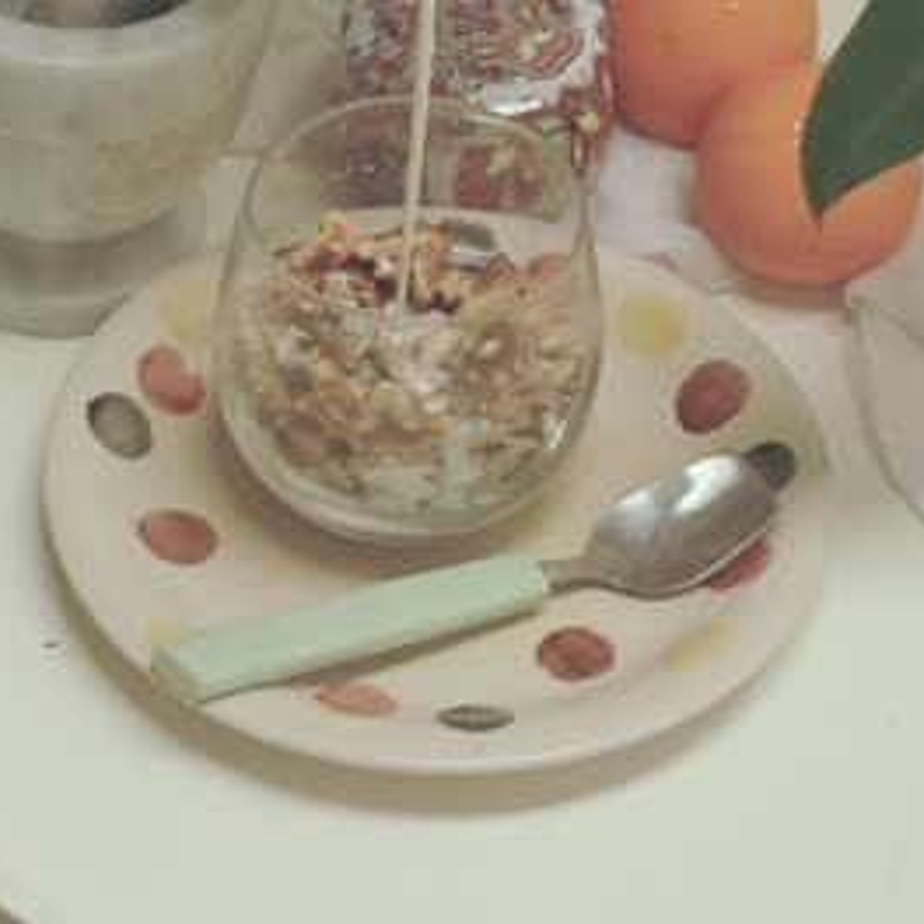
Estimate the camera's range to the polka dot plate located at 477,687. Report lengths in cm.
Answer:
96.8 cm
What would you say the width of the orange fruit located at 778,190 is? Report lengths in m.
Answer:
0.066 m
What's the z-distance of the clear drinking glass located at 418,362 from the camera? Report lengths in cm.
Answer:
96.8 cm
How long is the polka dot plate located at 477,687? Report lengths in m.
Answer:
0.219 m
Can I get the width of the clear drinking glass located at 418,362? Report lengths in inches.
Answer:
4.2 in
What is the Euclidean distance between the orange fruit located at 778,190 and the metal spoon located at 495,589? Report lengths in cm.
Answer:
17.1 cm
